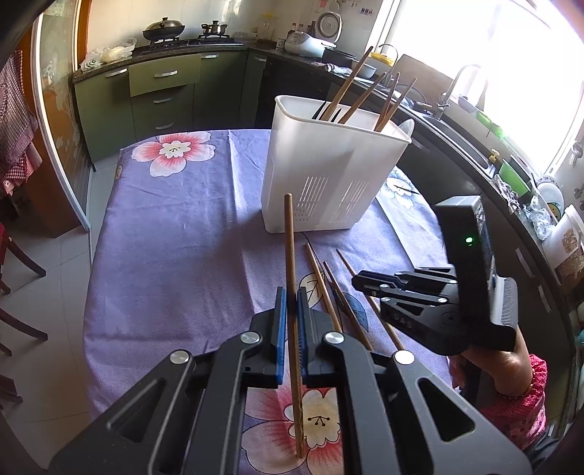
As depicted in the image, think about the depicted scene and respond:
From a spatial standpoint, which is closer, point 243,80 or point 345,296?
point 345,296

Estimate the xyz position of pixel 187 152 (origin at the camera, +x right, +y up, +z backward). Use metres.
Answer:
(-0.186, 0.158, -0.356)

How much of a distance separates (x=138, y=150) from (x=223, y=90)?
1429 millimetres

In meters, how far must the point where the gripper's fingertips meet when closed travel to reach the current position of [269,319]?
0.04

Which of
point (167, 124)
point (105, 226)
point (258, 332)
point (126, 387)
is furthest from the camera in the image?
point (167, 124)

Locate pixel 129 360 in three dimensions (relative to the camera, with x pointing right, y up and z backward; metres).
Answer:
(-0.157, -0.119, -0.153)

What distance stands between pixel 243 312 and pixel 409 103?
1189 mm

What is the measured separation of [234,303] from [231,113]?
1818 mm

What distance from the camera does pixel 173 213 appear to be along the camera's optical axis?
10.63 inches

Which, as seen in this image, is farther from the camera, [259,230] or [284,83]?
[284,83]

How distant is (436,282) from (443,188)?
2.196 feet

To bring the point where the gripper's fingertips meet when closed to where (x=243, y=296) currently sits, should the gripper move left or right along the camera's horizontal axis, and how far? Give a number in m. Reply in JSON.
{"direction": "left", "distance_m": 0.049}

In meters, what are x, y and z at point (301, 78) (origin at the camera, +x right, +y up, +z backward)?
(0.061, 0.860, -0.978)

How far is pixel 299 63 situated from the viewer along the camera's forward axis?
91.9 centimetres

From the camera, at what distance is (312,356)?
0.241 feet

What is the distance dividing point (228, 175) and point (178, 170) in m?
0.09

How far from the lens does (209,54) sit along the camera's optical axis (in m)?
1.06

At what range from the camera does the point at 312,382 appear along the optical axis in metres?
0.07

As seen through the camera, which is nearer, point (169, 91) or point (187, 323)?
point (187, 323)

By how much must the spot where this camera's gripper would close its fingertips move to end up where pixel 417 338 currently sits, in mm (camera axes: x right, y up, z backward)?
(92, -37, -1)

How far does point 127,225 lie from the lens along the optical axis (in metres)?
0.24

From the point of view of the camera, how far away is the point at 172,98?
118.6 centimetres

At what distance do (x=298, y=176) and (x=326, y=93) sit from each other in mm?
961

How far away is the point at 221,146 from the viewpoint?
1.258 feet

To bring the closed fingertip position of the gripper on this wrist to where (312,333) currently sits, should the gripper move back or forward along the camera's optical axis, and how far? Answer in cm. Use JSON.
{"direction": "back", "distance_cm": 4.6}

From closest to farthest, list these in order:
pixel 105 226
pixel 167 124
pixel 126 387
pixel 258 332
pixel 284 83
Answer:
1. pixel 258 332
2. pixel 126 387
3. pixel 105 226
4. pixel 284 83
5. pixel 167 124

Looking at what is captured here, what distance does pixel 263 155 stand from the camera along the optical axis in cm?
38.8
